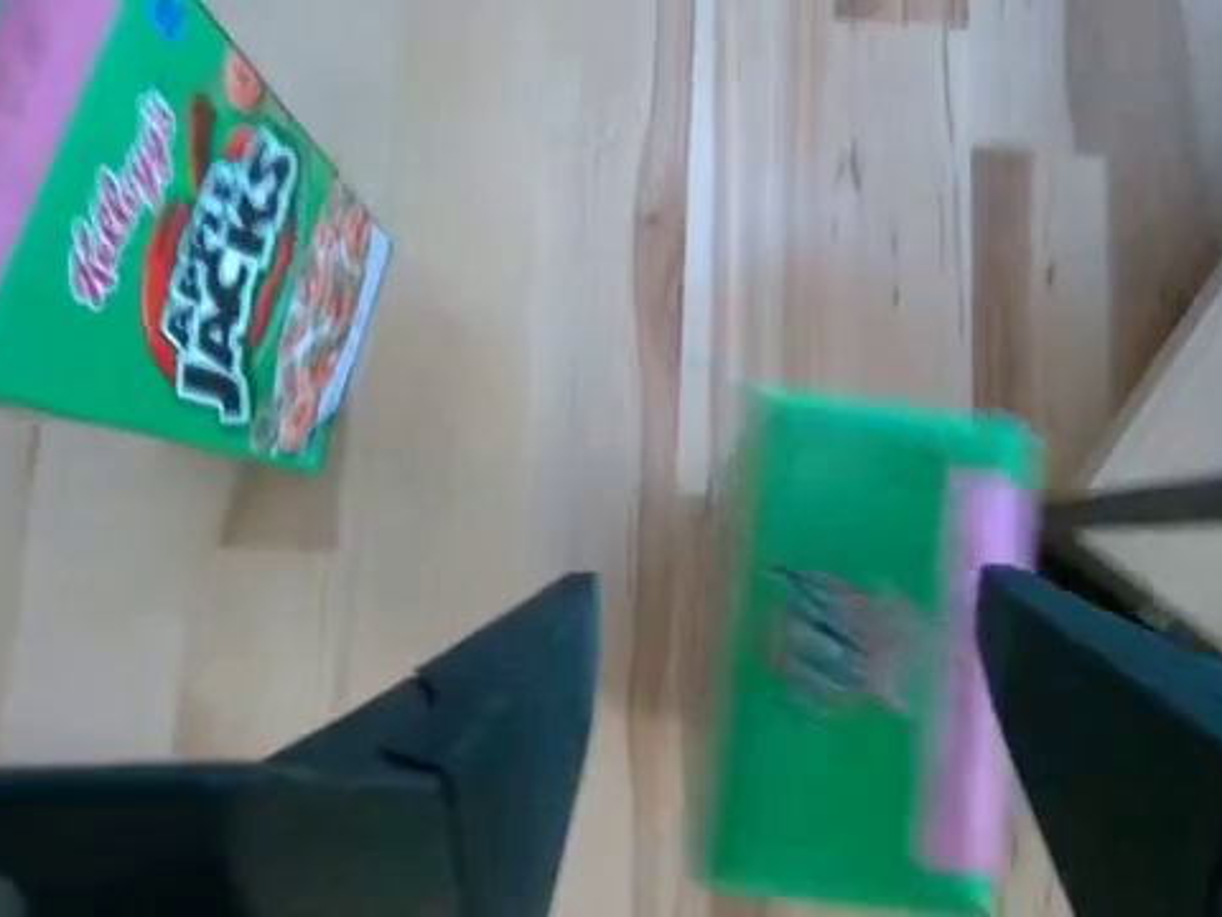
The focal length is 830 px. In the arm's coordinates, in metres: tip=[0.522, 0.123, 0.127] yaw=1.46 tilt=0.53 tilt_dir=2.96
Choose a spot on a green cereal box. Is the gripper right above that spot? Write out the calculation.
Green cereal box: at (141, 243)
Spot straight below the gripper: (793, 599)
Offset right in the picture ~ -0.107 m
Offset up in the picture ~ 0.058 m
Picture right, in the arm's axes = (cos(yaw), sin(yaw)) = (cos(1.46), sin(1.46)) = (0.111, 0.994)
Picture up, in the arm's axes = (-sin(yaw), cos(yaw)) = (-0.994, 0.111)
Move = offset right * picture right + offset up * picture up = -0.107 * (0.111, 0.994) + 0.058 * (-0.994, 0.111) = (-0.070, -0.100) m
Goal = tip + move = (0.522, 0.123) + (-0.070, -0.100) = (0.452, 0.023) m
Distance to move = sqrt((-0.070)**2 + (-0.100)**2) = 0.122 m
Lined up (within 0.02 m)? 0.122 >= 0.02, so no
